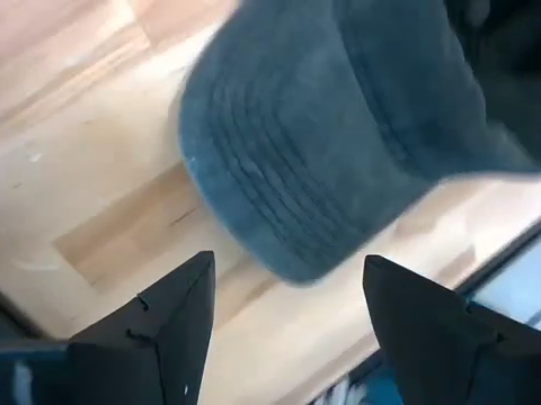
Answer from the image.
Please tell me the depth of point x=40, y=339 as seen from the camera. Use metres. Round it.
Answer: 0.19 m.
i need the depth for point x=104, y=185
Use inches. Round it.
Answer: 7 in.
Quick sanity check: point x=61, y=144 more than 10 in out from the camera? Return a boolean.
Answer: False
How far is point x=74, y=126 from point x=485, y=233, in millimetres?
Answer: 322 mm.
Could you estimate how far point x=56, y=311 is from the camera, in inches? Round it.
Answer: 7 in.
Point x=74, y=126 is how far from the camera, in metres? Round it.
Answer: 0.16 m.
